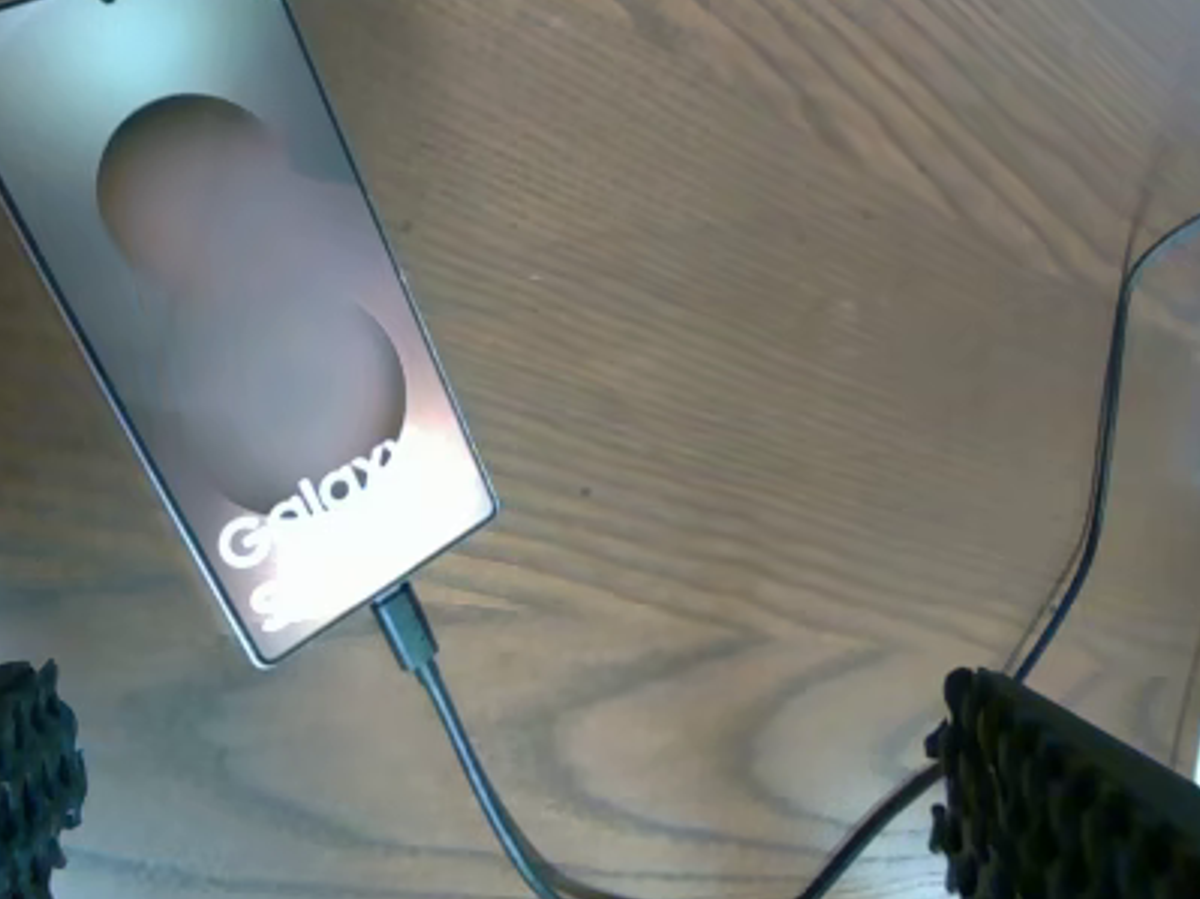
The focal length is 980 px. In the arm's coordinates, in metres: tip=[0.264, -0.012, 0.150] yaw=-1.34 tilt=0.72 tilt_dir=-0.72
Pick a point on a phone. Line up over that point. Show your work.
Phone: at (133, 91)
Going straight down, the gripper lands at: (119, 481)
Offset right in the picture: about 0.002 m
Offset up in the picture: about 0.088 m
Picture right, in the arm's axes = (cos(yaw), sin(yaw)) = (cos(-1.34), sin(-1.34)) = (0.229, -0.973)
Picture up, in the arm's axes = (-sin(yaw), cos(yaw)) = (0.973, 0.229)
Move = offset right * picture right + offset up * picture up = 0.002 * (0.229, -0.973) + 0.088 * (0.973, 0.229) = (0.086, 0.018) m
New position = tip + move = (0.264, -0.012) + (0.086, 0.018) = (0.350, 0.006) m
Length of the move = sqrt(0.086^2 + 0.018^2) = 0.088 m
Lined up already (within 0.02 m)? 0.088 >= 0.02, so no
